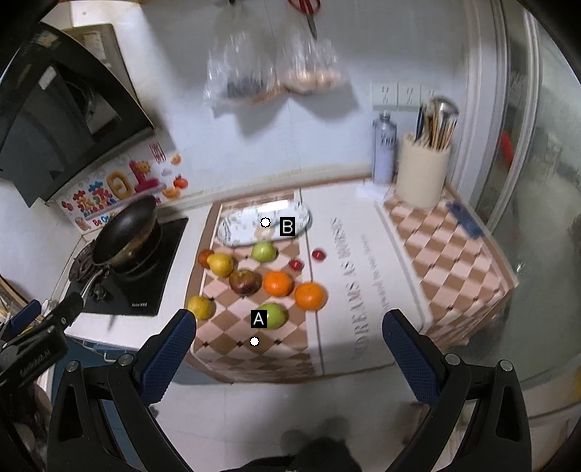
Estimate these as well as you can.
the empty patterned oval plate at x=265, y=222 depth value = 66.7 cm.
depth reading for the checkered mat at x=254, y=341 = 43.8 cm.
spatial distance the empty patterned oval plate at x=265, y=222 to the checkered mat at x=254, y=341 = 35.5 cm.
